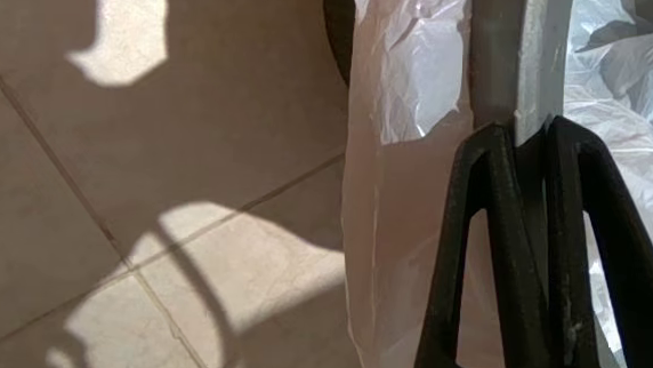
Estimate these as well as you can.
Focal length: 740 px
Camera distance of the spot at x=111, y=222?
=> It's roughly 401 mm from the lens.
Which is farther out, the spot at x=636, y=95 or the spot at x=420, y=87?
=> It's the spot at x=636, y=95.
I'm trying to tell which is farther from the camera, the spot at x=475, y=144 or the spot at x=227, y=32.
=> The spot at x=227, y=32, by depth.
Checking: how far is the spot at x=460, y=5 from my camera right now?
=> About 131 mm from the camera.
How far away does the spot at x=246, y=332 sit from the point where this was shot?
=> Maybe 436 mm.
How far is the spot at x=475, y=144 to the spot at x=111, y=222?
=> About 310 mm apart.
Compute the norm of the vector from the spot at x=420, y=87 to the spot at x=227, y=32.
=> I'd say 260 mm.
